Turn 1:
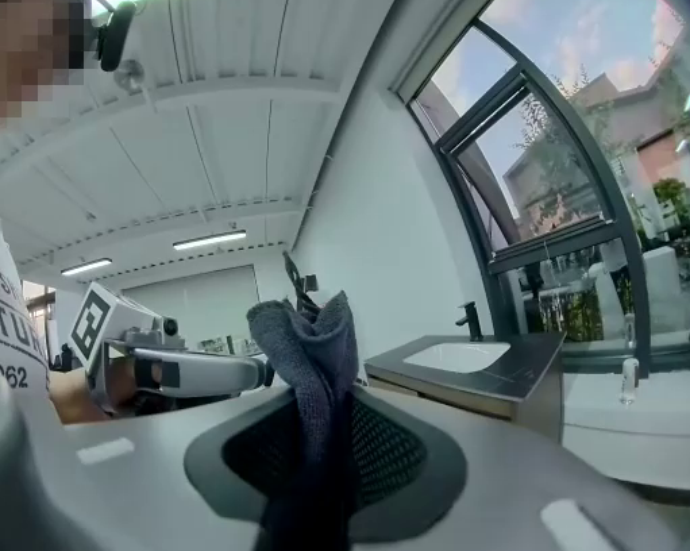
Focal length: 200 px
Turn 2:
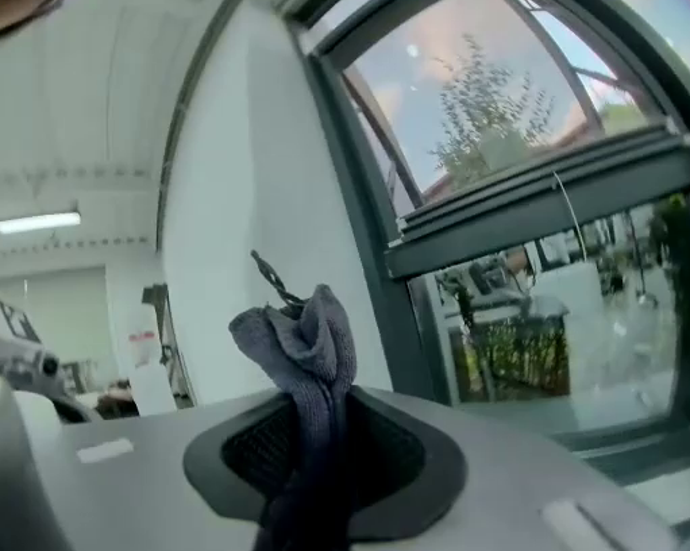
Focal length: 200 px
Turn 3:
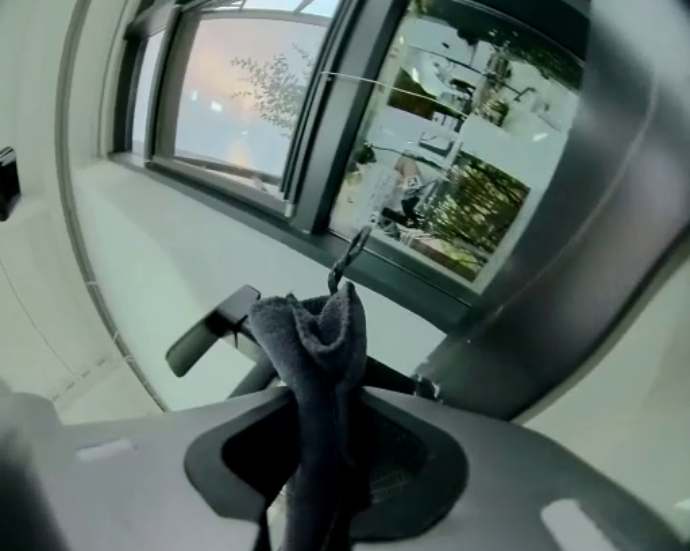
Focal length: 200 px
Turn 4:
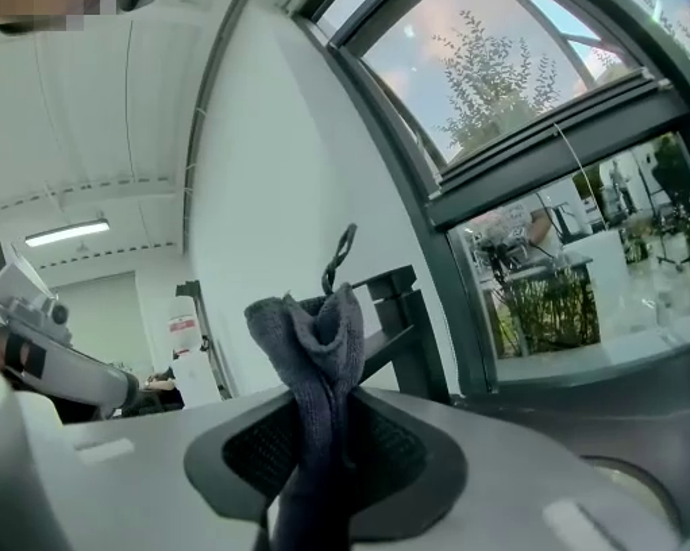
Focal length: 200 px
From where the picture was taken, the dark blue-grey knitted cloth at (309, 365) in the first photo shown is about 0.09 meters away.
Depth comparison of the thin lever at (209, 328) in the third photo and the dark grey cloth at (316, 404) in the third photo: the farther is the thin lever.
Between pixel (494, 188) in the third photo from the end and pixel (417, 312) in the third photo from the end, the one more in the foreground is pixel (494, 188) in the third photo from the end.
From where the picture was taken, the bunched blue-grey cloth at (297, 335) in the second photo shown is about 0.10 meters away.
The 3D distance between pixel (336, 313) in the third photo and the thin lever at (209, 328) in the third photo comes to 0.11 meters.
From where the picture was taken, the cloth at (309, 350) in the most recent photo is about 0.09 meters away.
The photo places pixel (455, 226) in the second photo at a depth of 0.38 meters.
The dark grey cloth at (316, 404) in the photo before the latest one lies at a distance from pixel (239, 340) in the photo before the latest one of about 0.10 meters.
